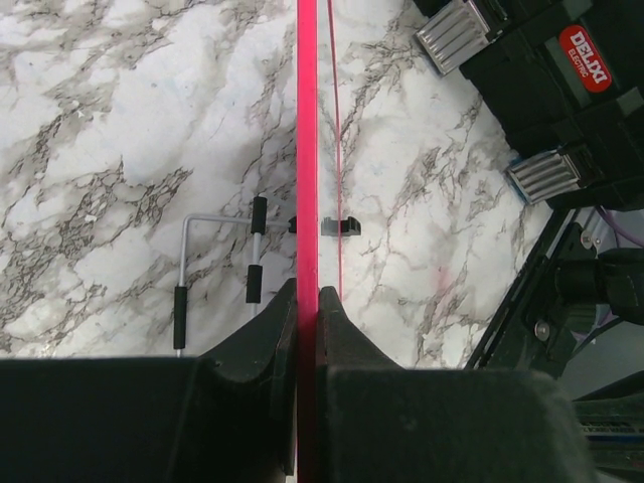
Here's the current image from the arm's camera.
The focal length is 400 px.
8.3 inches — is the point at x=531, y=157 closer than that to the camera? Return a boolean. False
What depth does the camera see the point at x=310, y=217 at? Approximately 5 inches.
Say the depth of the point at x=169, y=353. Approximately 13 inches.
Tell me the distance from the viewpoint to the point at x=316, y=208. Approximately 5 inches.
Between the point at x=125, y=339 and the point at x=112, y=196, what's the distance? Approximately 5 inches.
